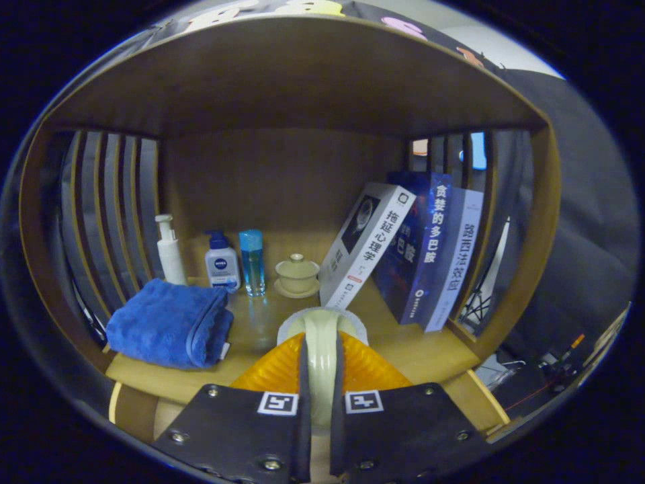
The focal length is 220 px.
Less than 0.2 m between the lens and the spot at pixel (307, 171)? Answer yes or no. No.
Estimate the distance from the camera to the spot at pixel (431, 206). About 0.255 m.
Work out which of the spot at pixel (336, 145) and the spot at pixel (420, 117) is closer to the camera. The spot at pixel (420, 117).
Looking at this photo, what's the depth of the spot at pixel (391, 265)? About 0.371 m.
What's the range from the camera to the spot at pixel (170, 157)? About 0.341 m.
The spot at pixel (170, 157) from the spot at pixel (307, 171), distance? About 0.296 m.
